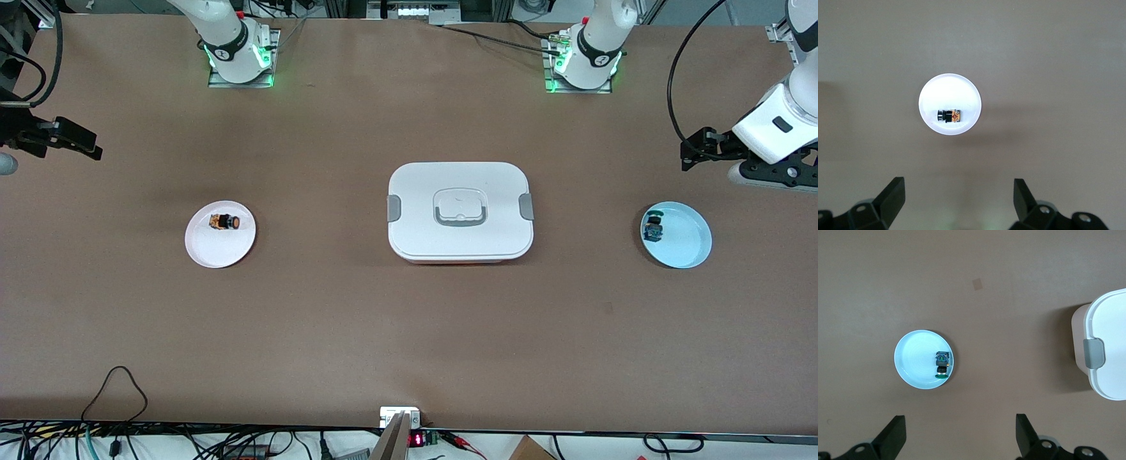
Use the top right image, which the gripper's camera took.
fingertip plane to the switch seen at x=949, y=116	38.5 centimeters
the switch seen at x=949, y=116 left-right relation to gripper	left
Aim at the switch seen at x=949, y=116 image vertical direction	up
